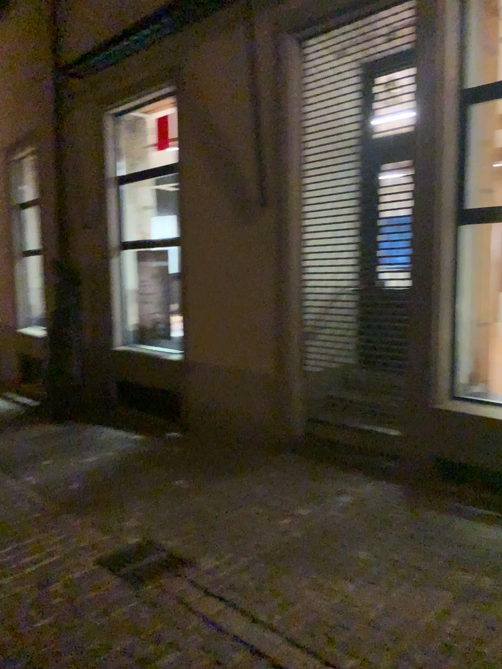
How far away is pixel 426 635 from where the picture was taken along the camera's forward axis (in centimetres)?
253

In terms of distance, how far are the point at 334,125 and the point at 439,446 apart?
107 inches

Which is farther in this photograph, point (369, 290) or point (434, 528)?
point (369, 290)

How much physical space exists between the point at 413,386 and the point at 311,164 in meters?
2.08

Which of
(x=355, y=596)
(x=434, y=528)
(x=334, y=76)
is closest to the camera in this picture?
(x=355, y=596)

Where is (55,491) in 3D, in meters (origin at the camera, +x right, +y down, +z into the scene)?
(-1.59, 1.34, 4.55)

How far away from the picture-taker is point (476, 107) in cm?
385

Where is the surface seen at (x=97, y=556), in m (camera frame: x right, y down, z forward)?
(-0.95, 1.43, 3.47)

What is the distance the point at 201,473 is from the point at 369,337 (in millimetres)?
1837

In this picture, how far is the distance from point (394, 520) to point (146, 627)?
1757 mm

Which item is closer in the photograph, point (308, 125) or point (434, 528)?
point (434, 528)

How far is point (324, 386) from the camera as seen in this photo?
4.98 m

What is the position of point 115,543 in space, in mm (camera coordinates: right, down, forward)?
(-878, 1410, 3631)

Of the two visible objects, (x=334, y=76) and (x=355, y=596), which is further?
(x=334, y=76)

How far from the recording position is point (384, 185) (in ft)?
14.8

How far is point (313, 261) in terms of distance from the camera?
4910 millimetres

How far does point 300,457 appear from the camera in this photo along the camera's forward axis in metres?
4.97

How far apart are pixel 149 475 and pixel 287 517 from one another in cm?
150

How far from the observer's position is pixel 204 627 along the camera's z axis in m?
2.68

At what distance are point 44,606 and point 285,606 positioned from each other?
1273 millimetres

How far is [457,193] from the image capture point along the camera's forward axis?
4035mm

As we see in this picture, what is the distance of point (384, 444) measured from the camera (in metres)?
4.62

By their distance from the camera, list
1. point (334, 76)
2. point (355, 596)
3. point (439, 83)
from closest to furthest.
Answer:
1. point (355, 596)
2. point (439, 83)
3. point (334, 76)
